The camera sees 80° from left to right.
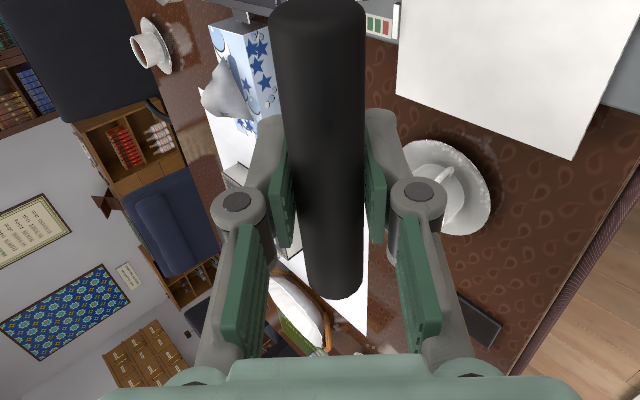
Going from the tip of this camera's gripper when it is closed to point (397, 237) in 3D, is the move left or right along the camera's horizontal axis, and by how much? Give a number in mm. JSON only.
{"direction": "right", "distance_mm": 19}

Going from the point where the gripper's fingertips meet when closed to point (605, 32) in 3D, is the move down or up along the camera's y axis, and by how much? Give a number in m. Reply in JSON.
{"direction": "up", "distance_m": 0.103}

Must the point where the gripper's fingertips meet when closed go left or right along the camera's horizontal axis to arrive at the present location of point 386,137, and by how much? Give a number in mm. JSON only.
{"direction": "right", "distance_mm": 18}

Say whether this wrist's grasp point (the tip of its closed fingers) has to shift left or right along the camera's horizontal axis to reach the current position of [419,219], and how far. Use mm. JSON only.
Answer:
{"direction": "right", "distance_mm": 22}

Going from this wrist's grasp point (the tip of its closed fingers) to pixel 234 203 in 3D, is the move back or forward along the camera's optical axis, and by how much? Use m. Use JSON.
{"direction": "back", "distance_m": 0.032}

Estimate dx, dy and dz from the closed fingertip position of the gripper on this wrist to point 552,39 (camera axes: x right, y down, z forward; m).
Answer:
(0.175, -0.110, 0.157)

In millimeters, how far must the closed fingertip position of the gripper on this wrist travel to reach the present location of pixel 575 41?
258

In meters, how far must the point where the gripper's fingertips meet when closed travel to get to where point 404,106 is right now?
0.377

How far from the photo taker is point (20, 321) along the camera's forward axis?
13.222 feet

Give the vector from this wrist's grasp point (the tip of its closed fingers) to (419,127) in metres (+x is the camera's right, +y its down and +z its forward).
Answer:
(0.122, -0.078, 0.347)

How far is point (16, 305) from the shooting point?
3.941 metres

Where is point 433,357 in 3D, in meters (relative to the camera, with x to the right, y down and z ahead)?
(0.023, 0.032, 0.077)

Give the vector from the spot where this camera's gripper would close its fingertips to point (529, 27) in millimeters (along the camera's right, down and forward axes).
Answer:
(161, -122, 164)

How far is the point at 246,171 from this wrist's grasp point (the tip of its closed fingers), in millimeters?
852

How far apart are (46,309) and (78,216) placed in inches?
45.28

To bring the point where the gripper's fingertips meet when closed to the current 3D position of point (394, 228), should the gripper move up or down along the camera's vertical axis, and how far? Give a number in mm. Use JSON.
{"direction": "down", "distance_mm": 21}

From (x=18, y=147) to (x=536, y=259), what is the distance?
4.080 metres

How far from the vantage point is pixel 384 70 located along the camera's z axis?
18.79 inches

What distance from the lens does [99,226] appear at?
13.666 feet

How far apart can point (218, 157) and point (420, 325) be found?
107.7 cm
